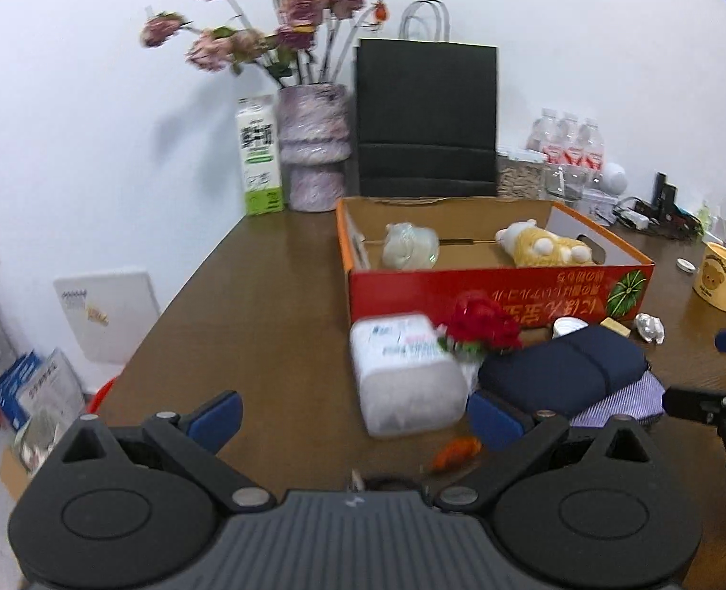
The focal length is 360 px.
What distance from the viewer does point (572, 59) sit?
22.06 inches

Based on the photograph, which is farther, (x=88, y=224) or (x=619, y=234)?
(x=88, y=224)

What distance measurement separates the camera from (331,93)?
53.6 centimetres

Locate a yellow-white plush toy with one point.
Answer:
(542, 245)

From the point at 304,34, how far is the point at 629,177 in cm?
81.9

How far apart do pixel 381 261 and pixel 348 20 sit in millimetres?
519

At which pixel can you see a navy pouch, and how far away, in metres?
[564, 370], 0.198 metres

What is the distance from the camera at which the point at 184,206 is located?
744mm

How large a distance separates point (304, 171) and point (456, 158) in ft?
0.900

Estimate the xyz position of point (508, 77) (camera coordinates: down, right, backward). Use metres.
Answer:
(-0.461, 0.307, -0.602)

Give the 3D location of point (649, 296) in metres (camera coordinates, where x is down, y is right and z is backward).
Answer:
(-0.002, 0.387, -0.364)

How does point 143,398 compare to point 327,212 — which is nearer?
point 143,398

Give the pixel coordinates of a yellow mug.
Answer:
[717,281]

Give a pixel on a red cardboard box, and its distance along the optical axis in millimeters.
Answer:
[496,289], 275 millimeters

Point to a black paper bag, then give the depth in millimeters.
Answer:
[425, 120], 564 millimeters

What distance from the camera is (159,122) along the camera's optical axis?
2.105ft

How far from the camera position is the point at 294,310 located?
0.352 meters

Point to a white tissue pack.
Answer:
(402, 372)

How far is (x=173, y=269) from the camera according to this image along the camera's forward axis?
0.824 metres

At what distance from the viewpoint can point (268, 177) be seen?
62.8 centimetres

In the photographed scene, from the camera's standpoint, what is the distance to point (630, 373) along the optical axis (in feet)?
0.641

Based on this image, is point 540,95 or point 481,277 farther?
point 540,95

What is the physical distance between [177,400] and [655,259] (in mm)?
722
